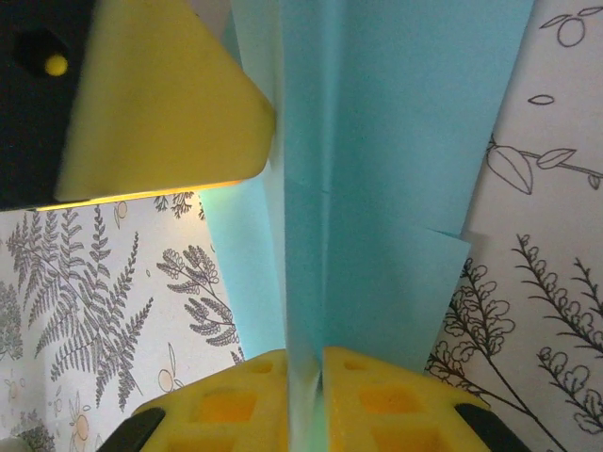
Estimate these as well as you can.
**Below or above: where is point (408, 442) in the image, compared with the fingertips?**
In the image, point (408, 442) is below the fingertips.

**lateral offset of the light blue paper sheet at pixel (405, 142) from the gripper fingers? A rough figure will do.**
Estimate: 2 cm right.

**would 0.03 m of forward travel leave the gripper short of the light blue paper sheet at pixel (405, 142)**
nope

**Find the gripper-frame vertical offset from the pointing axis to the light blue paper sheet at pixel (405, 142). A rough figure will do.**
Move 5 cm up.

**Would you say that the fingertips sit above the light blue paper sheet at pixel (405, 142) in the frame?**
Nope.

